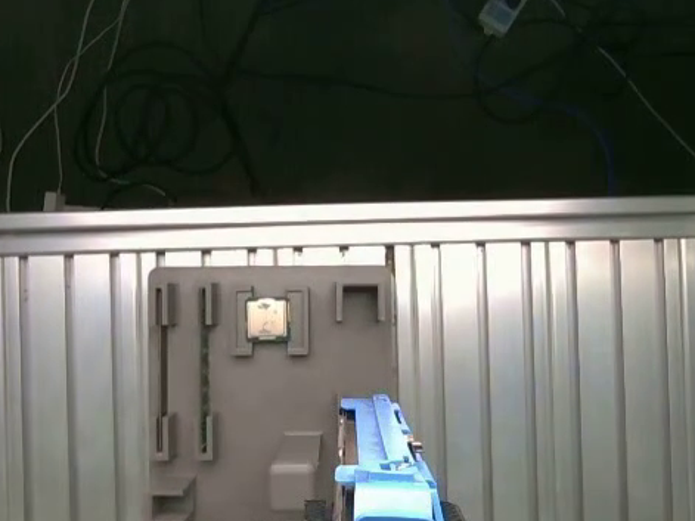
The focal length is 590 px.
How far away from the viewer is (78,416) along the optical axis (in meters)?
0.492

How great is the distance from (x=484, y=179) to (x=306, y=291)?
0.967 meters

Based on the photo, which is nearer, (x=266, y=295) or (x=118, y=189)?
(x=266, y=295)

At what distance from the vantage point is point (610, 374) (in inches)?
19.68

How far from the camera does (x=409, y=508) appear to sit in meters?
0.125

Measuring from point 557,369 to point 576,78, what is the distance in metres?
1.084

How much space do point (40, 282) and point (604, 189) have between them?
1.240 m

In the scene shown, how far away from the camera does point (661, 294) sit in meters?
0.507

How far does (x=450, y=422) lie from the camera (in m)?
0.495

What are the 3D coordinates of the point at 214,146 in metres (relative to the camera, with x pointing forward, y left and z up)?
(1.355, 0.303, 0.258)

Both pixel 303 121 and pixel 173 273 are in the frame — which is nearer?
pixel 173 273

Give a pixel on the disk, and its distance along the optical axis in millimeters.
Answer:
(391,506), 126 millimeters

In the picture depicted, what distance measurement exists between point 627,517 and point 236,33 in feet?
4.141

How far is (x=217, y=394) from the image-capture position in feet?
1.596

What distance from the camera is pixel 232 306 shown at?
1.605 feet

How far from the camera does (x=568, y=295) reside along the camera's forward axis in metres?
0.506

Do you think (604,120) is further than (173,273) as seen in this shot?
Yes

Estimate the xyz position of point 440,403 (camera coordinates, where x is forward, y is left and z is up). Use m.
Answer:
(0.496, -0.080, -0.124)
